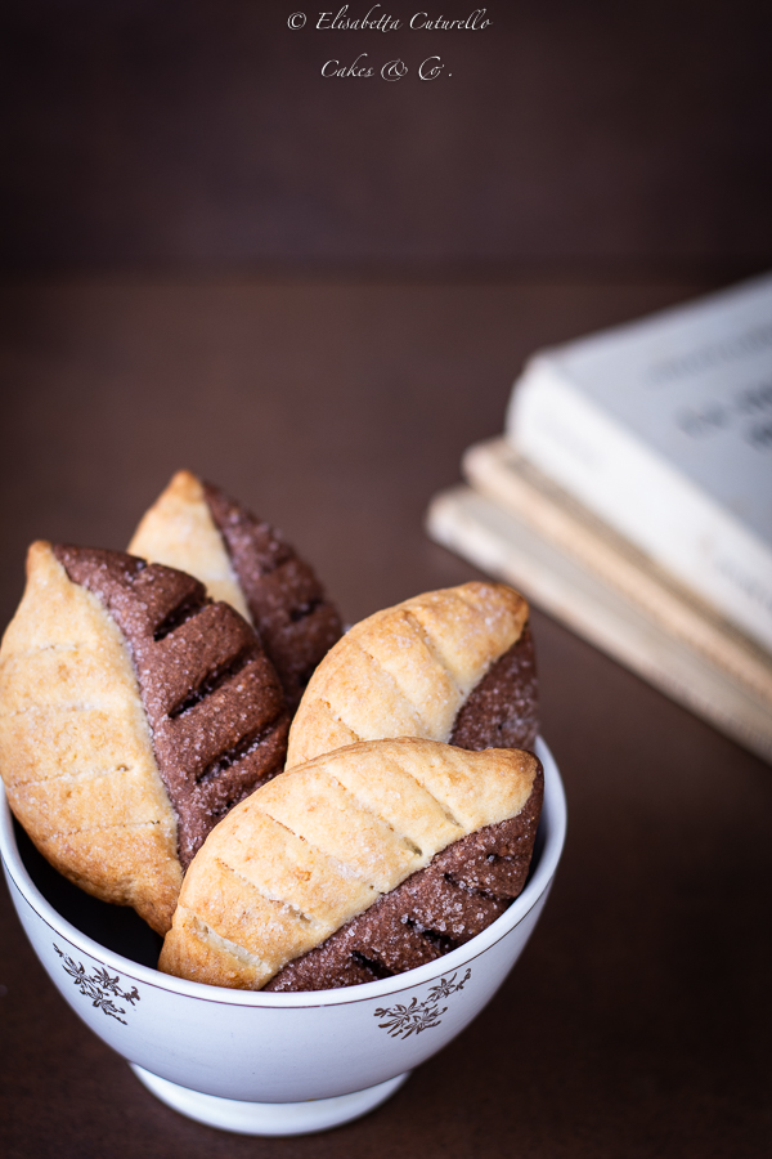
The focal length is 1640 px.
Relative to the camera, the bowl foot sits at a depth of 35.0 centimetres.
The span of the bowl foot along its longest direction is 5.4 centimetres.
